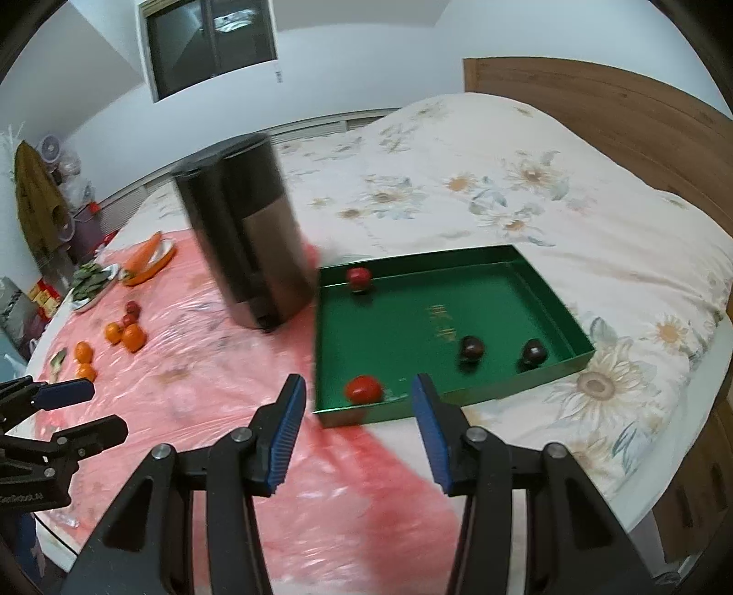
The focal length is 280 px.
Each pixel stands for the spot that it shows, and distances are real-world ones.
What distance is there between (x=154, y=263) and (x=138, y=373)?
1.049 ft

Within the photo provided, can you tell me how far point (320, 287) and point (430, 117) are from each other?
81.7 centimetres

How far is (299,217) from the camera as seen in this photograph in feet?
1.910

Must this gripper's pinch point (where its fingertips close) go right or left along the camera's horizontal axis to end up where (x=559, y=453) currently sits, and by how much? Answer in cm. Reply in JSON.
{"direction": "right", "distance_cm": 5.9}

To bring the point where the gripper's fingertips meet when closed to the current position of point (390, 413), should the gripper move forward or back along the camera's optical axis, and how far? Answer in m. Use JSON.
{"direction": "forward", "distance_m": 0.107}

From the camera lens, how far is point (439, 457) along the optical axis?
0.074 metres

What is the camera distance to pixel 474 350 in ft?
0.869

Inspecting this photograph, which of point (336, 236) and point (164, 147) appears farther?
point (164, 147)

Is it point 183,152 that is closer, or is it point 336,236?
point 336,236

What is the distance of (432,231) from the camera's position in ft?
1.554

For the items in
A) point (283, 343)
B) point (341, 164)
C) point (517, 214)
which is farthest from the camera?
point (341, 164)

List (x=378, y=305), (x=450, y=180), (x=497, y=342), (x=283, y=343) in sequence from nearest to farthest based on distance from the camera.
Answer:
(x=497, y=342), (x=283, y=343), (x=378, y=305), (x=450, y=180)

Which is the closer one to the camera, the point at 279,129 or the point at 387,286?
the point at 387,286

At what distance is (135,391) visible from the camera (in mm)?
279

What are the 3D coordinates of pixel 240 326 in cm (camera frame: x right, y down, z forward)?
(-16.7, 2.7, 37.3)

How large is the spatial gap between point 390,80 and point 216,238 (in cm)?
206.3

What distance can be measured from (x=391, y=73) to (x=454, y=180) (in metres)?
1.618

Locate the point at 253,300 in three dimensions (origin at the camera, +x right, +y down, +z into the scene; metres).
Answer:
(-0.133, -0.008, 0.337)

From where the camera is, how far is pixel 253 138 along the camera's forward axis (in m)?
0.251

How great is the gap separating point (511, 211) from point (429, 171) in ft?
0.871

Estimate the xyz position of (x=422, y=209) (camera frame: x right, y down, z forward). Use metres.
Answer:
(0.130, -0.200, 0.545)

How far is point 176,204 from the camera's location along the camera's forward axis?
0.872 meters

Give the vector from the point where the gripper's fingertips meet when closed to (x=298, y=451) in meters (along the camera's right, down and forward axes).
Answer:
(-0.054, 0.088, 0.088)

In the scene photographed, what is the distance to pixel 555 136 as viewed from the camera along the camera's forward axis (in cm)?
53.9

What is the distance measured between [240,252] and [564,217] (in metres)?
0.584

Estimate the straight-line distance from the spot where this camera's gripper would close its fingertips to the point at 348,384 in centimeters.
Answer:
13.0

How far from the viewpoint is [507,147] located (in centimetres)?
58.4
